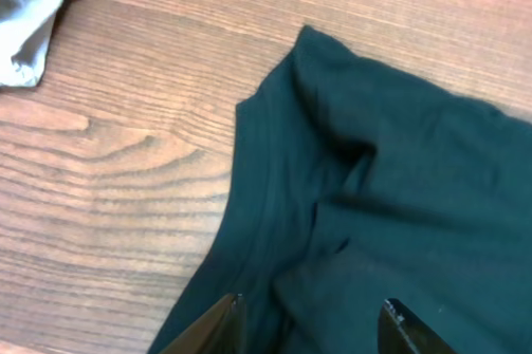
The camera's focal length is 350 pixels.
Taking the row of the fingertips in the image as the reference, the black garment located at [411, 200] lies above it.
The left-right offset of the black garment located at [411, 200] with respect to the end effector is 0.06 m to the right.
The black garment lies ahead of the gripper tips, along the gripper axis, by 0.11 m.
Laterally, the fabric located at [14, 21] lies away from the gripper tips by 0.17 m to the left.
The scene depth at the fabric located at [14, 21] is 0.19 m.
